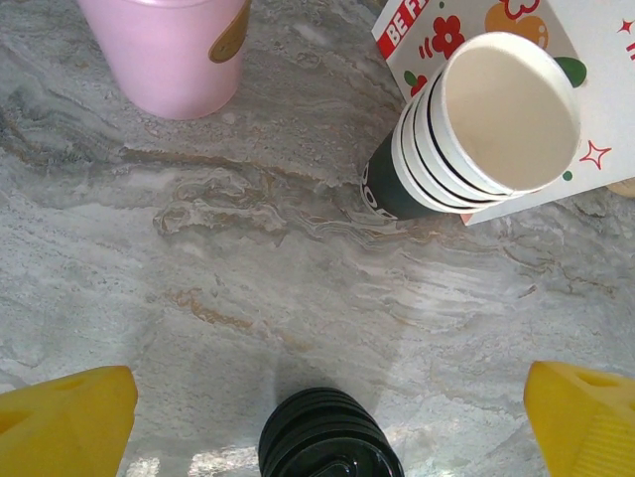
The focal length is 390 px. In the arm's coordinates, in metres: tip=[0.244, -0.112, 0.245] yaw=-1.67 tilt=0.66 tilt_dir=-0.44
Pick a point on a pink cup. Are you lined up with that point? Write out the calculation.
Pink cup: at (173, 52)
Spot straight below the gripper: (255, 330)
Gap right in the image: about -0.062 m
Gap up in the image: about 0.168 m
Image right, in the arm's axes = (cos(yaw), sin(yaw)) = (cos(-1.67), sin(-1.67)) = (-0.099, -0.995)
Image up, in the arm's axes = (-sin(yaw), cos(yaw)) = (0.995, -0.099)
Move = gap right * image right + gap up * image up = -0.062 * (-0.099, -0.995) + 0.168 * (0.995, -0.099) = (0.173, 0.045) m
New position = tip + move = (0.244, -0.112) + (0.173, 0.045) = (0.417, -0.067) m
Distance to move = sqrt(0.173^2 + 0.045^2) = 0.179 m
Lined up (within 0.02 m)? 0.179 >= 0.02, so no
